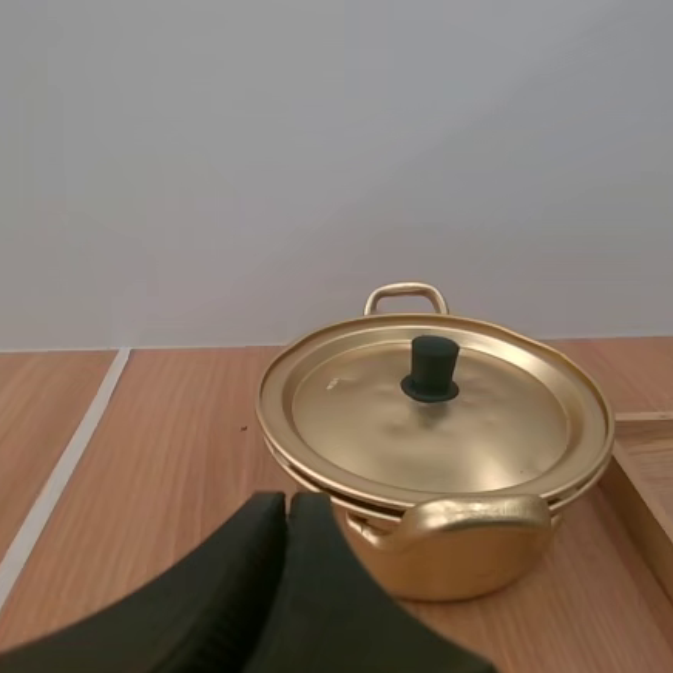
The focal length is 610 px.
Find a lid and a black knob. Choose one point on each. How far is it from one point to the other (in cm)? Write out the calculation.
Lid: pixel (394, 409), depth ≈ 28.1 cm
Black knob: pixel (428, 385), depth ≈ 28.6 cm
Gap in the image plane ≈ 2.0 cm
Depth gap = 28.6 - 28.1 = 0.5 cm
Total distance = √(gap in the image plane² + depth gap²) = √(2.0² + 0.5²) = 2.1 cm
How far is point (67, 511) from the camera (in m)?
0.333
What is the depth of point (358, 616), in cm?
7.0
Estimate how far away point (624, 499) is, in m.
0.321
